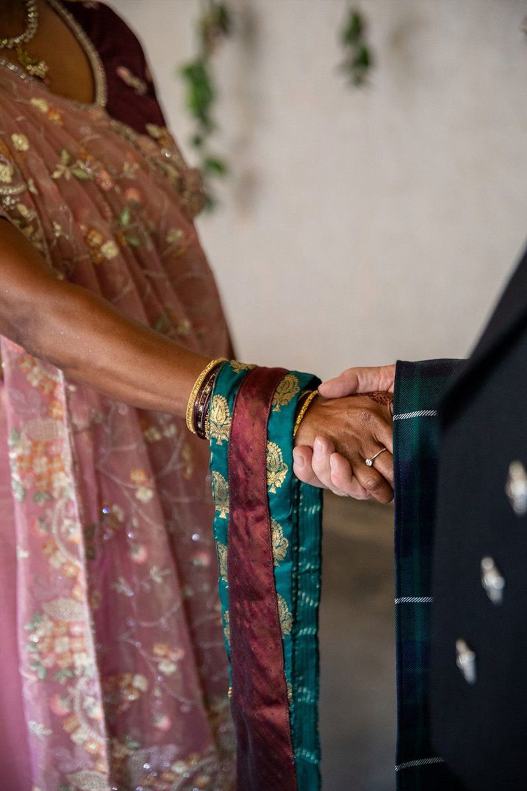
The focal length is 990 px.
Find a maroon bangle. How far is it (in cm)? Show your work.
Pixel: (204, 403)
Opposite edges: (198, 435), (219, 362)
Size in pixels = sqrt((219 - 198)^2 + (435 - 362)^2) = 76 px
True size ≈ 6.2 cm
Depth = focal length * true size / size in pixels = 990 * 6.2 / 76 = 80.8 cm
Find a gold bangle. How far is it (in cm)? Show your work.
Pixel: (196, 391)
Opposite edges: (186, 427), (219, 357)
Size in pixels = sqrt((219 - 186)^2 + (427 - 357)^2) = 77 px
True size ≈ 6.3 cm
Depth = focal length * true size / size in pixels = 990 * 6.3 / 77 = 81.0 cm
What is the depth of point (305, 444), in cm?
78.7
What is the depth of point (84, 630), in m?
0.90
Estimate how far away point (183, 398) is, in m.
0.81
